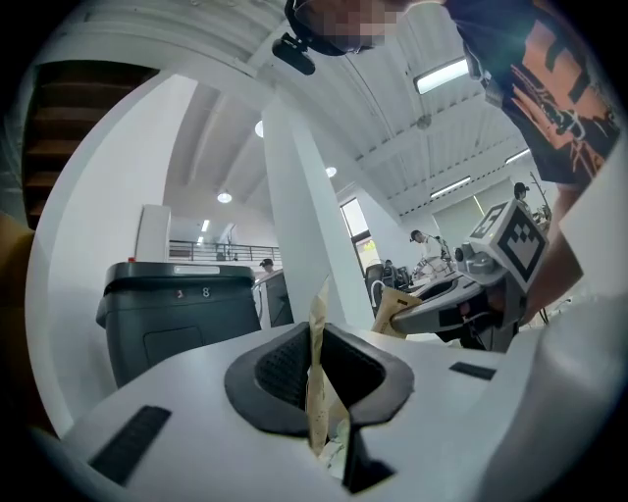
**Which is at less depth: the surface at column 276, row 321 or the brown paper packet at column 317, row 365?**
brown paper packet at column 317, row 365

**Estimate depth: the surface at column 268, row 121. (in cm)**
76.3

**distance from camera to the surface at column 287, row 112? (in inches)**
26.3

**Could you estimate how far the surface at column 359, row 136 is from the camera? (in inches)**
64.0

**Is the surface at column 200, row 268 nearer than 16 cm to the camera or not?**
No.

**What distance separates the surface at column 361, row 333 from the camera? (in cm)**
8.3

